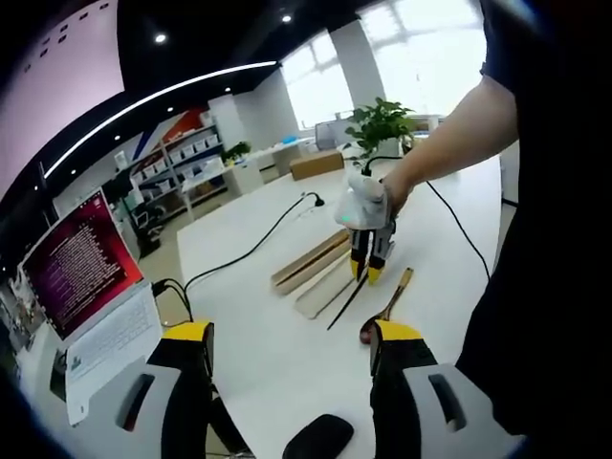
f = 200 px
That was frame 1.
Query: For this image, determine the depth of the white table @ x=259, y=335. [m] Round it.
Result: ~0.3 metres
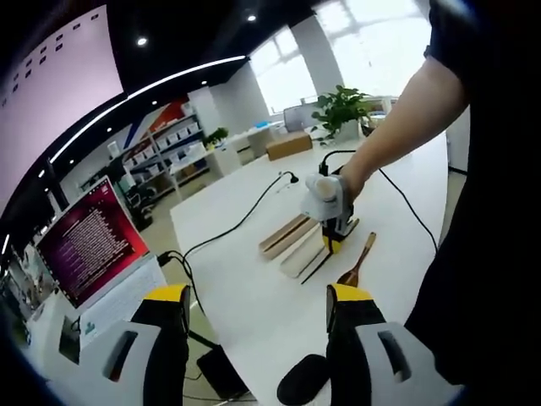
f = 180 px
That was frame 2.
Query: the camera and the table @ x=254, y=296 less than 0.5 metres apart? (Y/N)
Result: Y
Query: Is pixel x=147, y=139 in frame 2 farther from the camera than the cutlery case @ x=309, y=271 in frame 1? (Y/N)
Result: Y
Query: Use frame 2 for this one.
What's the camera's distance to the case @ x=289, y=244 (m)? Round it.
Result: ~0.4 metres
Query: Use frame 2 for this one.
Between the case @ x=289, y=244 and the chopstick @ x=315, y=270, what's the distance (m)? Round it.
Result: ~0.1 metres
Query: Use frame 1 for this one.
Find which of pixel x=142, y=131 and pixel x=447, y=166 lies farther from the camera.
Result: pixel x=142, y=131
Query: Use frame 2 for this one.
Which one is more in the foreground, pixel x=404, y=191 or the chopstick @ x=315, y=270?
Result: the chopstick @ x=315, y=270
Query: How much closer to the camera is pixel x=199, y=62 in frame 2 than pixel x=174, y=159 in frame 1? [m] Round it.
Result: 1.2 metres
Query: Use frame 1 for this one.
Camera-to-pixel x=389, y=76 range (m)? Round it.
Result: ~2.0 metres
